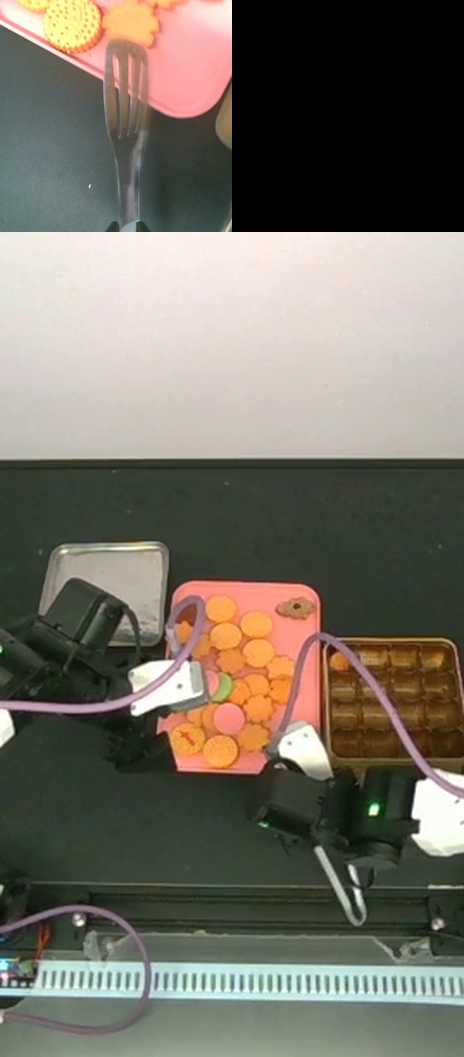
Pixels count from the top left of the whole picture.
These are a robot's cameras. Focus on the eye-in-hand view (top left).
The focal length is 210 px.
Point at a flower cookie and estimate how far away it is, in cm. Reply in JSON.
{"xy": [130, 20], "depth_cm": 16.5}
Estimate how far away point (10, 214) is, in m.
0.164
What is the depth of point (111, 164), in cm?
16.7
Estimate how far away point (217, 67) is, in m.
0.171
